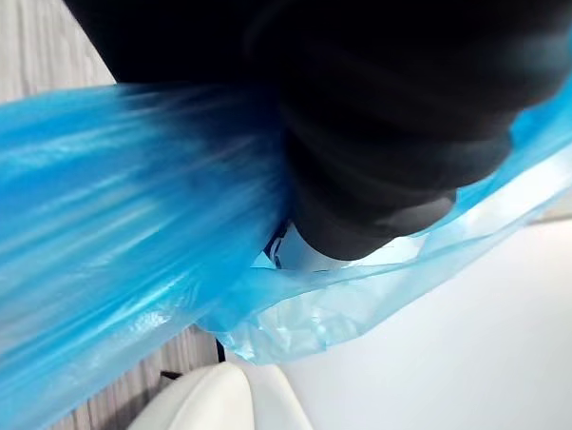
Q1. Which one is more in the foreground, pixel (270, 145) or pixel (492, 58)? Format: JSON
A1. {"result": "pixel (492, 58)"}

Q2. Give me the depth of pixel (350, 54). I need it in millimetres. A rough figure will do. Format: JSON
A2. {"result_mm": 52}

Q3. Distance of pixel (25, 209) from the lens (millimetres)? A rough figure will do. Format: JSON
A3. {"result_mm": 75}

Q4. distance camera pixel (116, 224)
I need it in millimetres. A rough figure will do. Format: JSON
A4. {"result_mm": 81}

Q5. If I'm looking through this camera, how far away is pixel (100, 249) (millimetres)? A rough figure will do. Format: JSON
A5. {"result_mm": 82}

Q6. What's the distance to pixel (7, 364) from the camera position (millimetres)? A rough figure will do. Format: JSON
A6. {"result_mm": 77}

